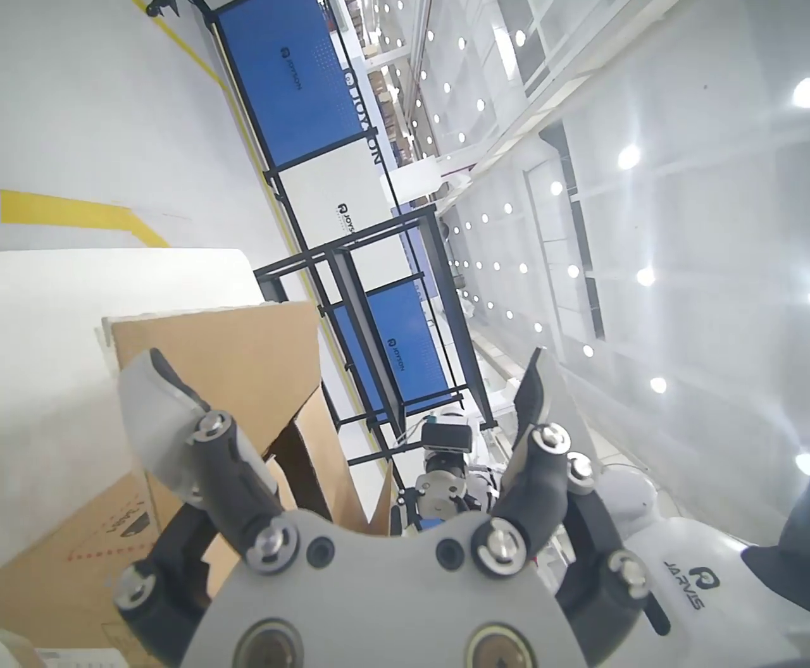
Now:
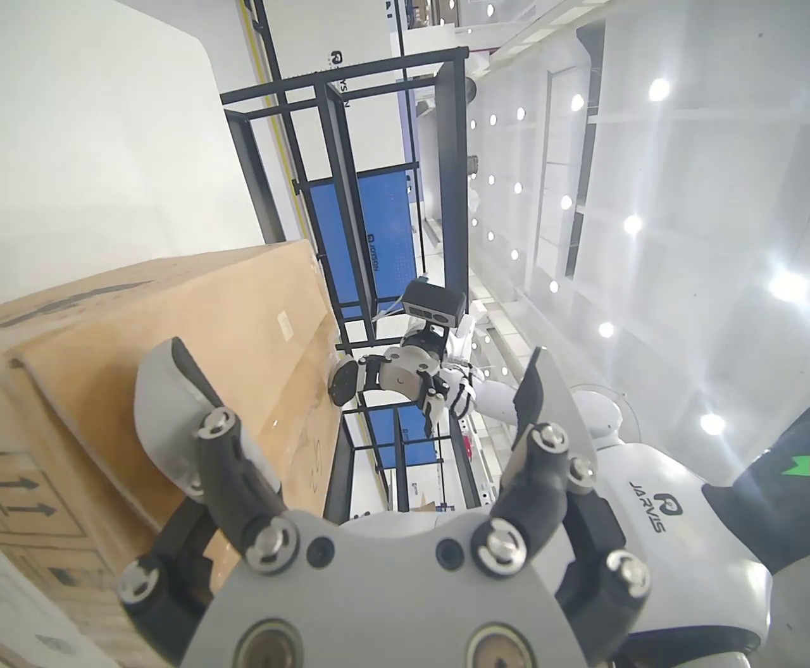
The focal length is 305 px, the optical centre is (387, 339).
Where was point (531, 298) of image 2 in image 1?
[568, 367]
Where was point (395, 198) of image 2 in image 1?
[408, 300]
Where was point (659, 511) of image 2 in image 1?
[695, 587]
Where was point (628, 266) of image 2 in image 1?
[657, 316]
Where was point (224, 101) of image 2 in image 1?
[259, 273]
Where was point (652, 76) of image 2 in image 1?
[619, 148]
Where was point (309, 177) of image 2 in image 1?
[331, 301]
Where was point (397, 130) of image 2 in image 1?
[401, 249]
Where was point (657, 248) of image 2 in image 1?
[680, 293]
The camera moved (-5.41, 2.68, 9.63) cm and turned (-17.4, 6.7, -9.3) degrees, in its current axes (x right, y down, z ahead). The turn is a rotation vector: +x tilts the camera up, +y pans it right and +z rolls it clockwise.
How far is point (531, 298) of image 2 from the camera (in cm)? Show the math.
Same point in image 1: (568, 367)
Lens distortion: small
Corrected for the turn = (568, 367) rotated by (17.4, -6.7, 9.3) degrees = (524, 300)
Shift in x = 524 − 531 = -7 px, too small to triangulate
Depth by eye ≈ 593.3 cm
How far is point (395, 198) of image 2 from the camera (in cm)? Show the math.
Same point in image 1: (408, 300)
Lens distortion: small
Corrected for the turn = (408, 300) rotated by (17.4, -6.7, 9.3) degrees = (387, 201)
Shift in x = 387 − 395 = -8 px, too small to triangulate
Depth by eye ≈ 278.8 cm
